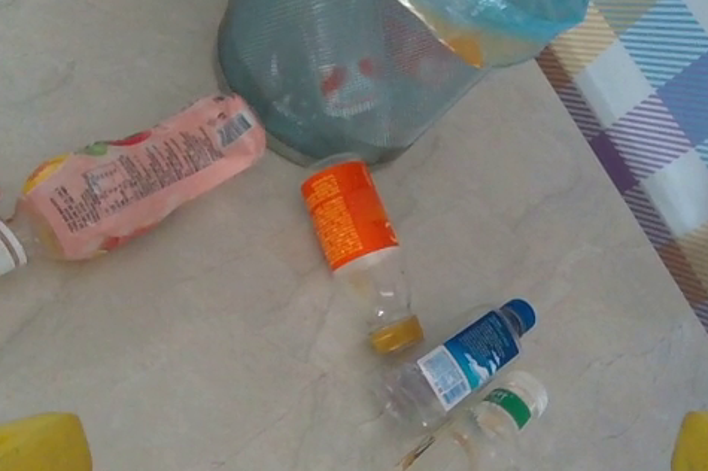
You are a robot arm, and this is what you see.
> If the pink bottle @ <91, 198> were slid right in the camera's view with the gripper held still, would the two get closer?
yes
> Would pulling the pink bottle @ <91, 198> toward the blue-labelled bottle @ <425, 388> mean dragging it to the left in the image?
no
